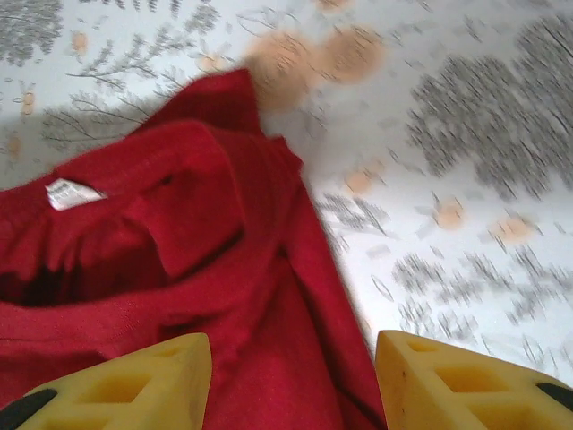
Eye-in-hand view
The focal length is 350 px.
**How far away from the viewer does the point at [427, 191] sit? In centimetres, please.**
17 cm.

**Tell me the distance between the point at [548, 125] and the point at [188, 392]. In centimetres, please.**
18 cm.

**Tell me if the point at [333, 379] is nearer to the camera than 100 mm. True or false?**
False.

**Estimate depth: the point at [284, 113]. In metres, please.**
0.20 m.

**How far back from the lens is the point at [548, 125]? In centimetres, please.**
16 cm.

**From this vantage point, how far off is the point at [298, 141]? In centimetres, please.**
19 cm.

